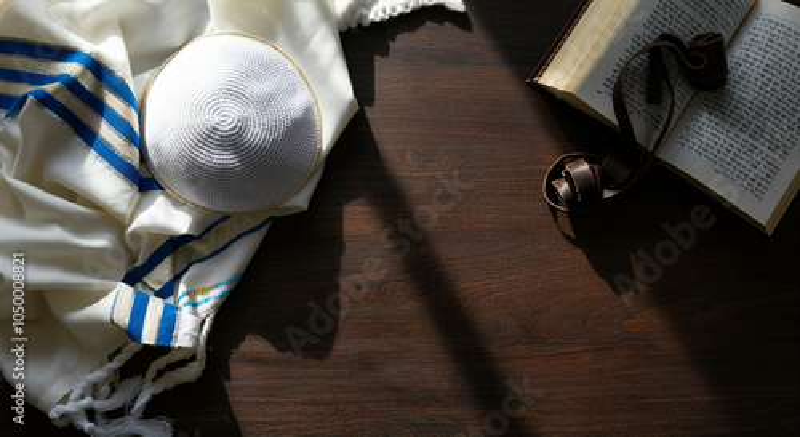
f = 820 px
Looking at this photo, what's the depth of the knitted kippah crown in inches? A rough figure will do. 29 inches.
camera to the tallit fringe at 128,392 distance pls
Answer in inches. A rough figure will do. 30 inches.
Tell me the distance between the camera and the coiled leather strap at 631,157. Answer in inches. A rough figure will do. 33 inches.
What's the camera's distance to the spot at 37,88 in inches? A rough figure will do. 29 inches.
Estimate how far the knitted kippah crown at 231,125 lies from the tallit fringe at 128,392 in the physical scene. Answer in inches. A rough figure will do. 11 inches.
Next, the distance between the spot at 72,7 and the coiled leather strap at 631,157. Answer in inches. A rough figure will do. 22 inches.
I want to know how far the spot at 7,170 is from the camera. Answer in inches. A rough figure will do. 29 inches.
